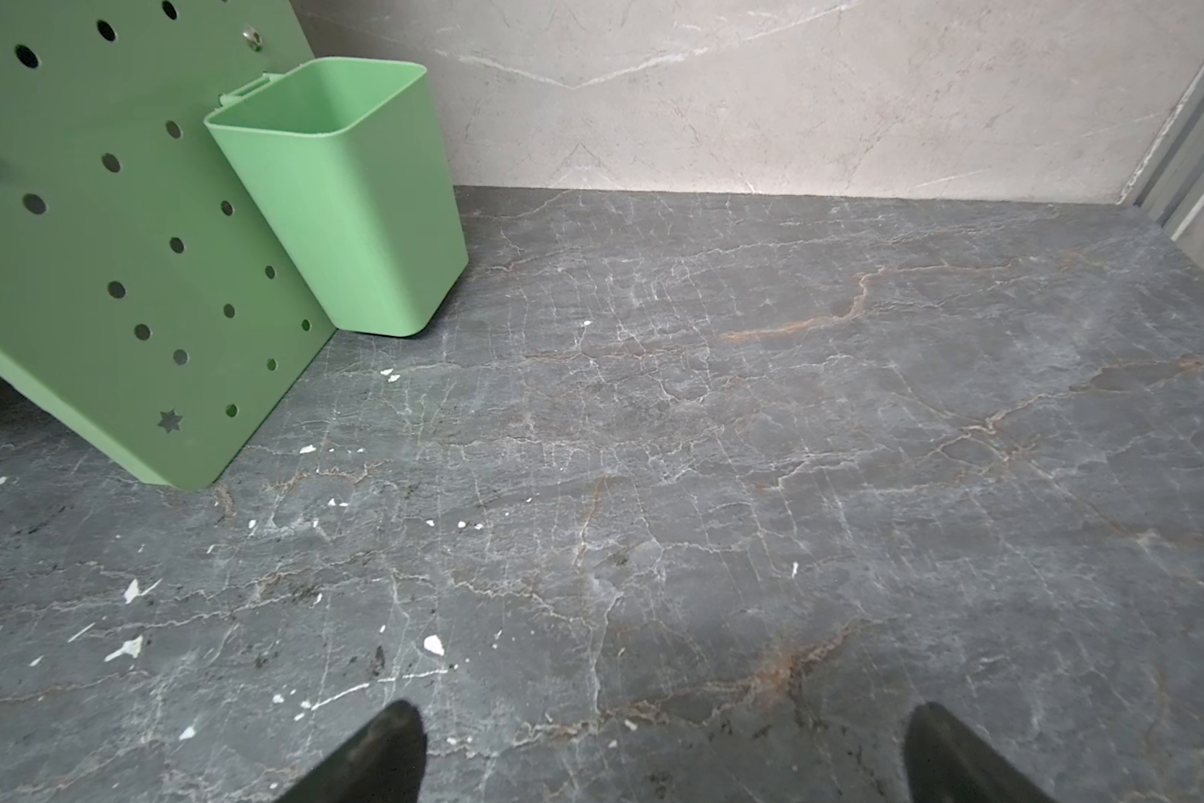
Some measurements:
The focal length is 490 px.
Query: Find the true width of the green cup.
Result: It's about 8.9 centimeters across.
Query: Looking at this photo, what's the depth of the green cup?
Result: Close to 21.5 centimeters.
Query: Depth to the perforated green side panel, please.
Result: Around 17.9 centimeters.
